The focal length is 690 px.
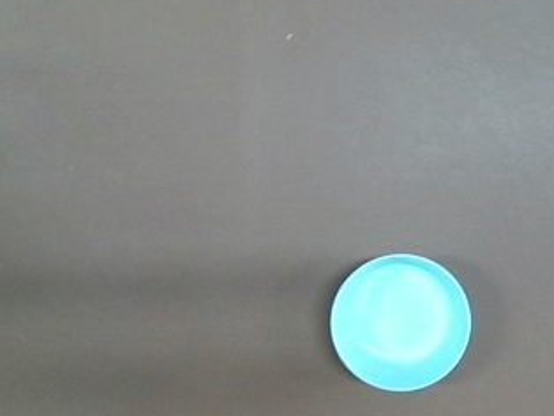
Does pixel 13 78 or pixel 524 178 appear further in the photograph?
pixel 13 78

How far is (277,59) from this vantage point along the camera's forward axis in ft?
2.02

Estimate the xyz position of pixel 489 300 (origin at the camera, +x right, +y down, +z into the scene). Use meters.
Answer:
(0.193, 0.083, 0.597)

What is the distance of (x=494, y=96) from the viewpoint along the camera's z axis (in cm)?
58.6

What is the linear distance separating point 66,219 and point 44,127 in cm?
8.3

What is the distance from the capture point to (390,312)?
0.61 meters

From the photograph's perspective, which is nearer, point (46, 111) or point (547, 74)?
point (547, 74)

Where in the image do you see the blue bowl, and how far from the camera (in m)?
[401, 325], 0.606 m

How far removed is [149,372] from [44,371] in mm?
100

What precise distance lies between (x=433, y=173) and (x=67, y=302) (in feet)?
1.17

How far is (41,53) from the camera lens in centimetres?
64.9

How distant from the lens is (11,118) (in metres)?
0.66

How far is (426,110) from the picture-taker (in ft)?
1.96

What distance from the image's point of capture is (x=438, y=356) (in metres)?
0.59

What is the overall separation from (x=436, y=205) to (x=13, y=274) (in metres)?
0.40

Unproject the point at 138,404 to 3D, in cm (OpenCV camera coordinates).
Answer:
(-13.1, 18.8, 65.6)

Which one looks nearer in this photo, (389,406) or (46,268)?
(389,406)

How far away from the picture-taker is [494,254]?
59.5 centimetres
